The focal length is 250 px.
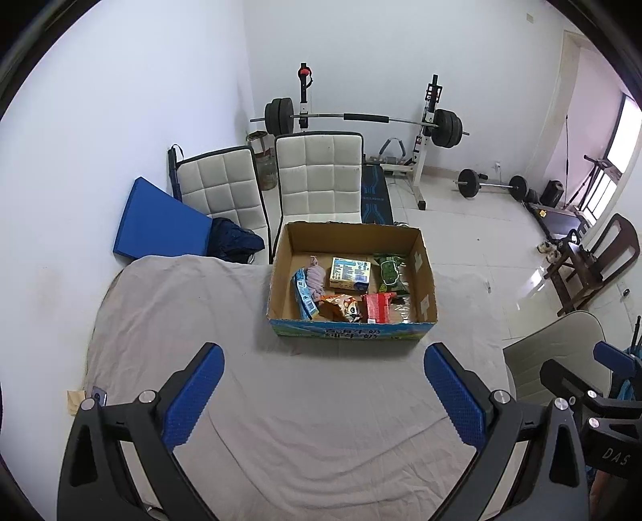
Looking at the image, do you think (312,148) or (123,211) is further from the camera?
(312,148)

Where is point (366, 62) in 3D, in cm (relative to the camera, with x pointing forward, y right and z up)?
(138.6, 34.0, 162.3)

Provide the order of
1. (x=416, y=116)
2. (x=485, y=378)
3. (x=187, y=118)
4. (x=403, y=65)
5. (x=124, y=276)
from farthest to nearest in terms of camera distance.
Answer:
(x=416, y=116), (x=403, y=65), (x=187, y=118), (x=124, y=276), (x=485, y=378)

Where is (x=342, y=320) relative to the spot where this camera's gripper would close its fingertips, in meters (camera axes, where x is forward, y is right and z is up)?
(0.405, 0.043, -0.073)

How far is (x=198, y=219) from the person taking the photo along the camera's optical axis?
0.949 metres

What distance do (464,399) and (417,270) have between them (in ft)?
1.733

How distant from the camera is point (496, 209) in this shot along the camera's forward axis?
1948 mm

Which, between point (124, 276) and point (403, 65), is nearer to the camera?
point (124, 276)

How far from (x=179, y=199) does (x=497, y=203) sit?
2676 millimetres

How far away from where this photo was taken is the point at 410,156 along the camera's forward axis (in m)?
1.995

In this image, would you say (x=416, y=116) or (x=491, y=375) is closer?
(x=491, y=375)

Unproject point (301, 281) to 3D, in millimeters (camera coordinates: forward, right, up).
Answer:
(557, -48, -23)

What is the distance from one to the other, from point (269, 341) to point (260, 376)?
83 mm

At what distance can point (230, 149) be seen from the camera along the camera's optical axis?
0.905 metres

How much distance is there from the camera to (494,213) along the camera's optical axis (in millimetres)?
1904

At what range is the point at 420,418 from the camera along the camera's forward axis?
0.409 metres

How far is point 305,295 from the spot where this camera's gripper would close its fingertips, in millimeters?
384

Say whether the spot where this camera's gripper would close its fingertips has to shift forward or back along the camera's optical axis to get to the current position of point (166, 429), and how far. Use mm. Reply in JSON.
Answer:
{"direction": "back", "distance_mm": 73}

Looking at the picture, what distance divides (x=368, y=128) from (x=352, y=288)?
181.7 cm

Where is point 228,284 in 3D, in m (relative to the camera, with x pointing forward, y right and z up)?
(0.608, -0.244, -0.034)

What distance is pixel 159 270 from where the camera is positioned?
62.1 centimetres

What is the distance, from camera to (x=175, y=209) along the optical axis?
0.832 metres

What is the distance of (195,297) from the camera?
1.916ft

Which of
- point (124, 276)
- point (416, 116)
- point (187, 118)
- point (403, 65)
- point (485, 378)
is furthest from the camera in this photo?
point (416, 116)

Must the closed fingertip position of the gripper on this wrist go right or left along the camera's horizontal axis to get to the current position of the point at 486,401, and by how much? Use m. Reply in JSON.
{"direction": "right", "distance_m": 0.059}

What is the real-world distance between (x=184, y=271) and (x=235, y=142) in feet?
4.383

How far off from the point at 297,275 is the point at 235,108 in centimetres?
155.8
